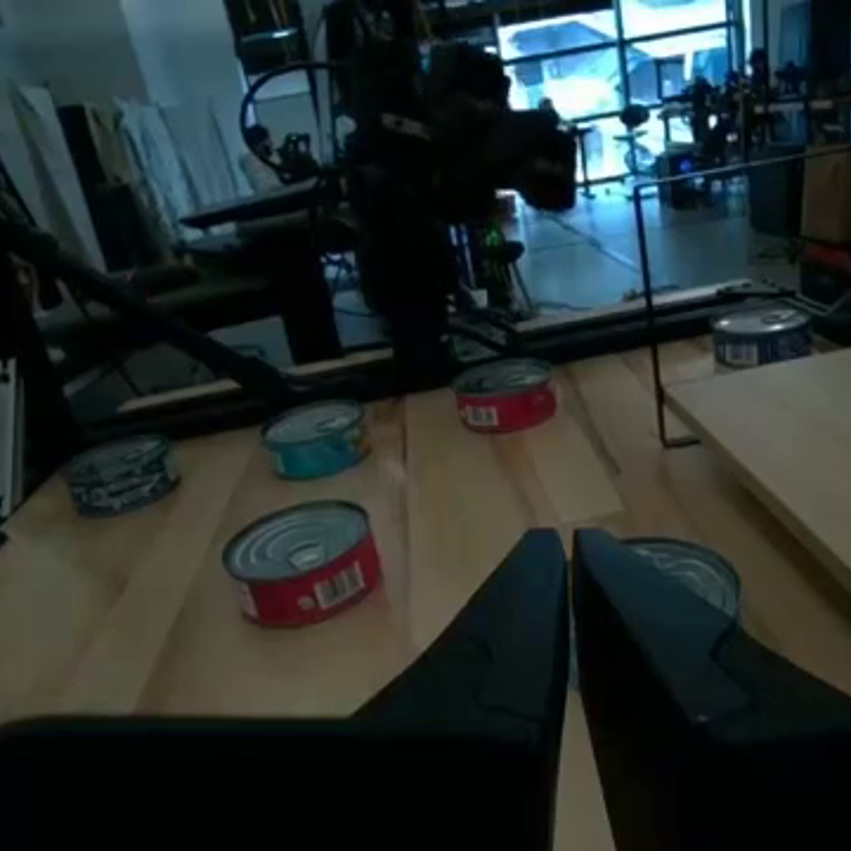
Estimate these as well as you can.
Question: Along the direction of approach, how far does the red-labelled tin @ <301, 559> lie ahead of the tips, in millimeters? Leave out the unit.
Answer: 271

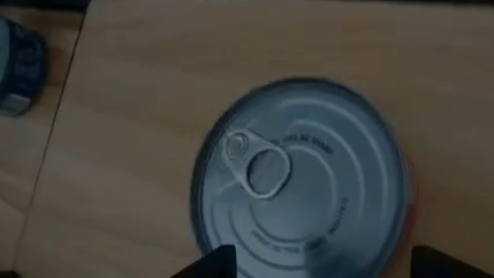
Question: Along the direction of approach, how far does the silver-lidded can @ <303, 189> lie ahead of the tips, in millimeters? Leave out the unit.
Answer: 30

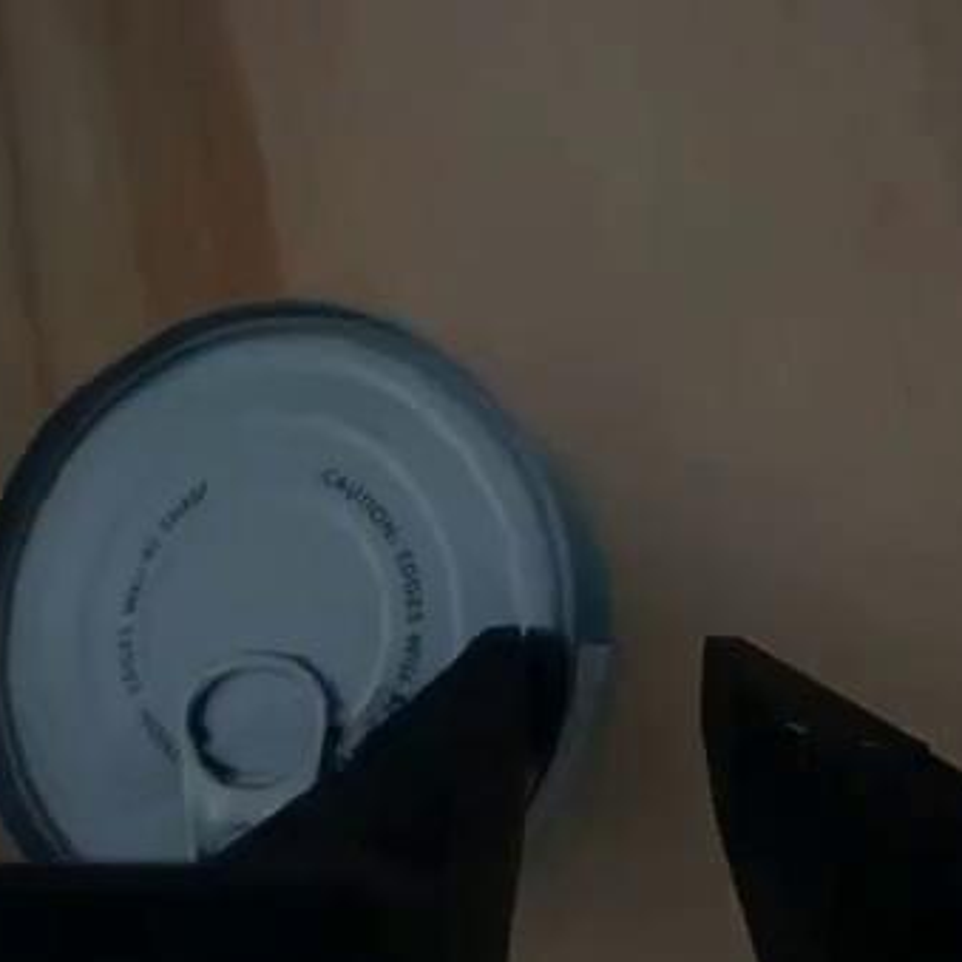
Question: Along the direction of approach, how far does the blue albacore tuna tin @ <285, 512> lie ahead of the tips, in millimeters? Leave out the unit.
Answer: 11

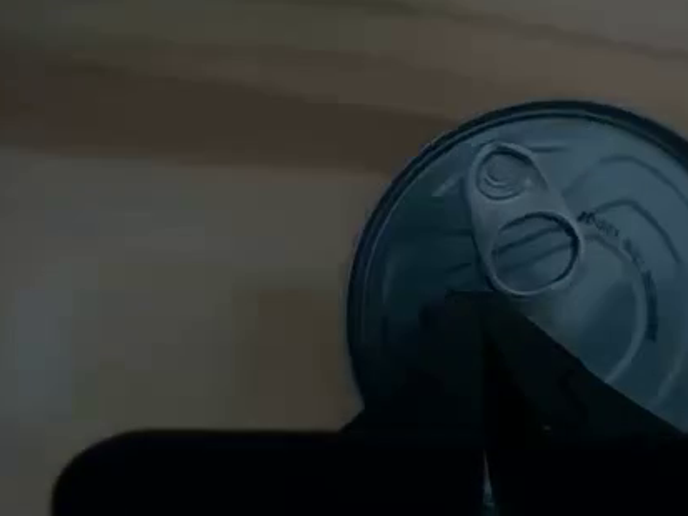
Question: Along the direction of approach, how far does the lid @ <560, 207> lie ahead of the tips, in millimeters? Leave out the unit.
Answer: 30

